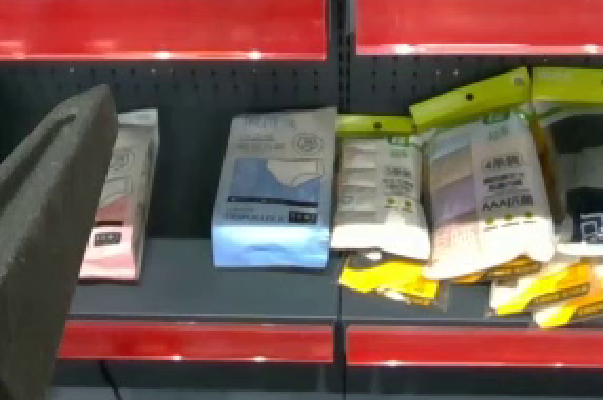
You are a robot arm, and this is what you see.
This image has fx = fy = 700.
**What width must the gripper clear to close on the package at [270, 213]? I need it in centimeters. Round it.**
11 cm

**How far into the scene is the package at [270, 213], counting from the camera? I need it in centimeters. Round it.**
71 cm

